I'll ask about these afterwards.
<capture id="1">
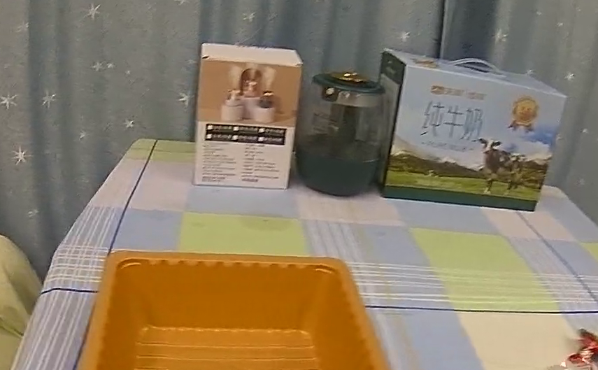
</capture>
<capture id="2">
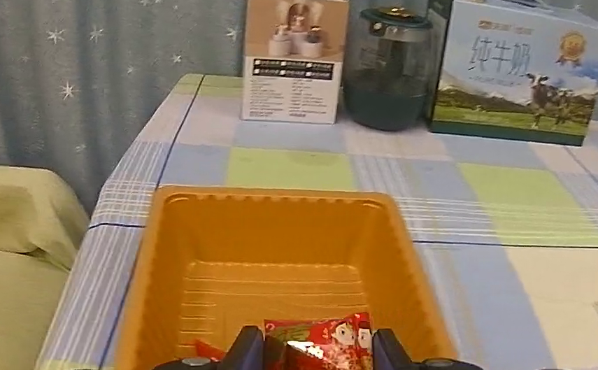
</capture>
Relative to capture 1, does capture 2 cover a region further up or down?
down
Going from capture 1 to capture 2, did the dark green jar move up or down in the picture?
up
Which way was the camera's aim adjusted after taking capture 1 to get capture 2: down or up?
down
